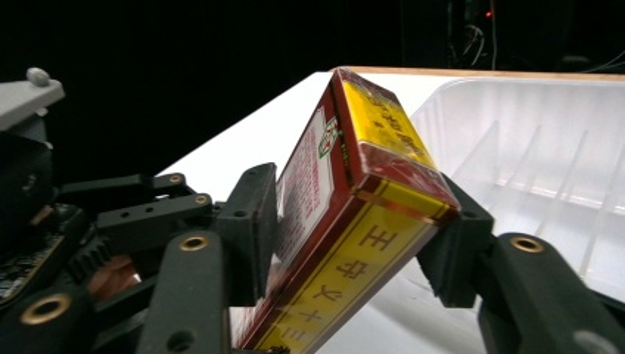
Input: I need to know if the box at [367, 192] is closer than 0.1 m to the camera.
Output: yes
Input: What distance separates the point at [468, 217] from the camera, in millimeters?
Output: 70 mm
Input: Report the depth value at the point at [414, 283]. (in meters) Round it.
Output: 0.22 m
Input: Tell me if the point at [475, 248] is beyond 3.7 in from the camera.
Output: no
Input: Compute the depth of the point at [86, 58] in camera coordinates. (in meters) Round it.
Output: 0.87 m
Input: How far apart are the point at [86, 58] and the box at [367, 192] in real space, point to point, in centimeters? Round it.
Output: 107 cm
